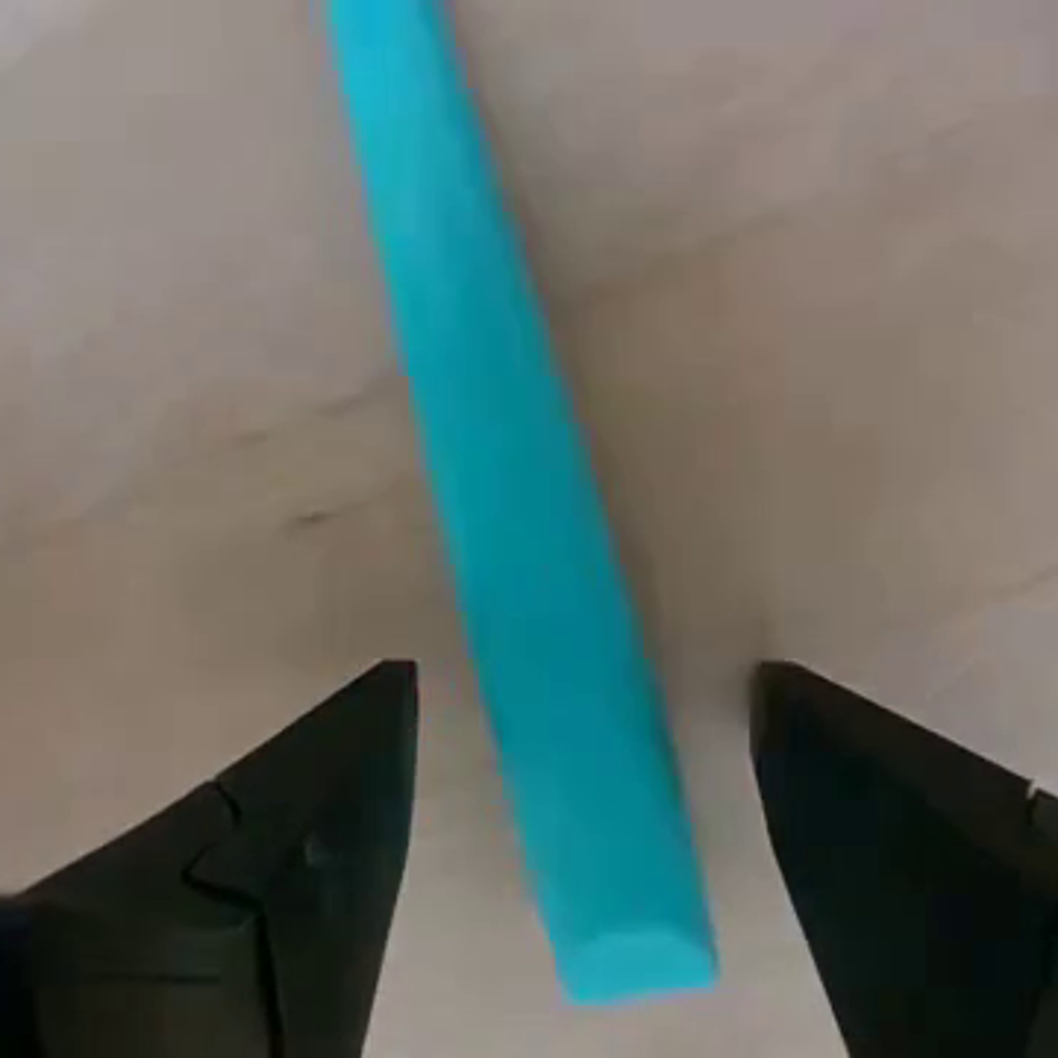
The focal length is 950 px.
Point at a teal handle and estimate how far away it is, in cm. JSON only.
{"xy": [568, 686], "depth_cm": 10.0}
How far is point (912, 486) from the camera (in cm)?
10.6
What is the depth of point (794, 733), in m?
0.090
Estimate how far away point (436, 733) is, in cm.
11.8
